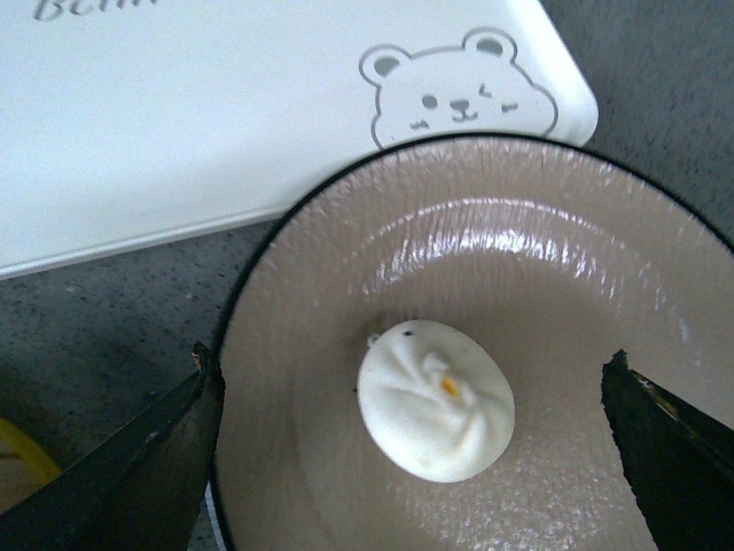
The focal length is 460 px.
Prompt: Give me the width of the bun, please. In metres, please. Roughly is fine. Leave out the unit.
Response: 0.05

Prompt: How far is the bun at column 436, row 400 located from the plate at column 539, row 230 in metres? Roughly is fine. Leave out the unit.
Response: 0.09

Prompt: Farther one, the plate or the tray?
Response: tray

